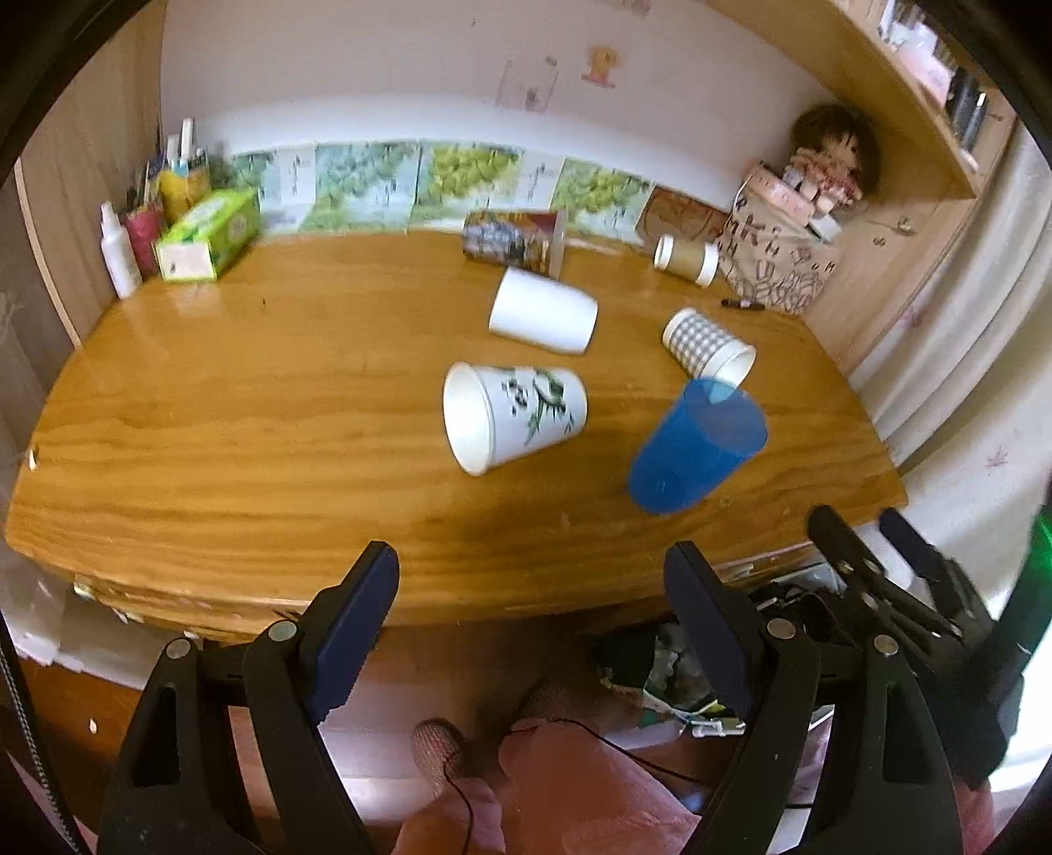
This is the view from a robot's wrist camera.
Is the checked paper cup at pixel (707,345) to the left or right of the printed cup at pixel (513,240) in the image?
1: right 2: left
1
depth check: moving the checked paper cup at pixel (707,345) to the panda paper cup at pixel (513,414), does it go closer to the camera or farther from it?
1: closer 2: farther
1
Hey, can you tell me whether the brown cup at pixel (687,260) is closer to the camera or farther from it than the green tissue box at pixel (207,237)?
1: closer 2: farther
2
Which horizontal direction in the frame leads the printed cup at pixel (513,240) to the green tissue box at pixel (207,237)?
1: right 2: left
2
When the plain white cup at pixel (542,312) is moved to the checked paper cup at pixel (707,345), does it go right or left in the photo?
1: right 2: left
1
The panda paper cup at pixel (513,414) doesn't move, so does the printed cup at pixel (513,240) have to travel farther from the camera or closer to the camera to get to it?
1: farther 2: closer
2
